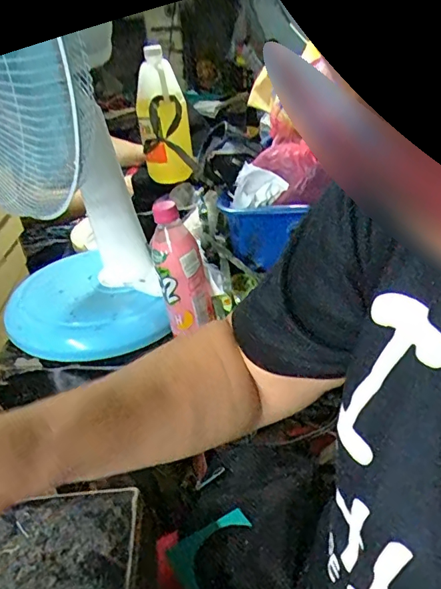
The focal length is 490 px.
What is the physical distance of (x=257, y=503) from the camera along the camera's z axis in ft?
1.48

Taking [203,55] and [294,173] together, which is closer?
[294,173]

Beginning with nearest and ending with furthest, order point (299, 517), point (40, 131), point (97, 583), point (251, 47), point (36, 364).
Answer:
point (97, 583), point (299, 517), point (40, 131), point (36, 364), point (251, 47)

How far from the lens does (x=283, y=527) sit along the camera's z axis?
433 mm

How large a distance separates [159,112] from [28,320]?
16.09 inches

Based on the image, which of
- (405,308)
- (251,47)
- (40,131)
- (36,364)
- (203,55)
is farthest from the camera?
(203,55)

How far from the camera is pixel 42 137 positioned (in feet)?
1.61

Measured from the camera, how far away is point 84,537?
352 mm

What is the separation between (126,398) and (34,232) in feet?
3.39

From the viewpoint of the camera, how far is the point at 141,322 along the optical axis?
694mm

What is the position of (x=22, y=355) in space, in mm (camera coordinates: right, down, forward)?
(-282, 87, 696)

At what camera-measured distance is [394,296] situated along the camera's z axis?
238mm

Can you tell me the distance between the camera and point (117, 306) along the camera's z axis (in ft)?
2.32

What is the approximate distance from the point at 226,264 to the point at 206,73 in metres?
1.38

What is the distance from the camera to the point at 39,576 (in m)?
0.33

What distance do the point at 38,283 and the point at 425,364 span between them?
68.0 centimetres

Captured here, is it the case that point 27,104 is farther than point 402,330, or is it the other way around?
point 27,104

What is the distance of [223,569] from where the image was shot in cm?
41.6

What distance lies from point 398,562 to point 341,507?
0.04m

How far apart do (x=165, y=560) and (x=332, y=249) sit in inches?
12.17

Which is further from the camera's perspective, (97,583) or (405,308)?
(97,583)

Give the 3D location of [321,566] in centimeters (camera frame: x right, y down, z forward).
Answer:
(8.4, 22.6, 40.9)

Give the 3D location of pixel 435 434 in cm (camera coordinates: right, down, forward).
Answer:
(9.5, 6.2, 21.7)
